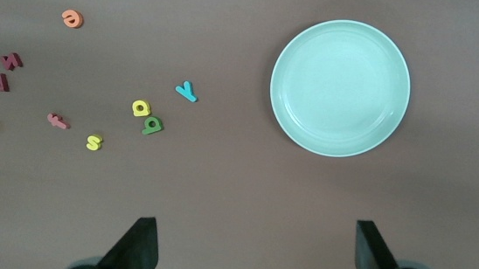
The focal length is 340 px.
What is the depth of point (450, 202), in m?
0.535
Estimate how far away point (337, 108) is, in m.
0.509
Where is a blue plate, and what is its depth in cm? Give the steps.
Position in the image: (341, 81)
Edge pixels: (270, 88), (409, 88)
Size in the image = 409 - 270 = 139 px
Real size: about 19.8 cm
Depth = focal length * real size / size in the image = 340 * 19.8 / 139 = 48.4 cm
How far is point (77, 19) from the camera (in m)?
0.503
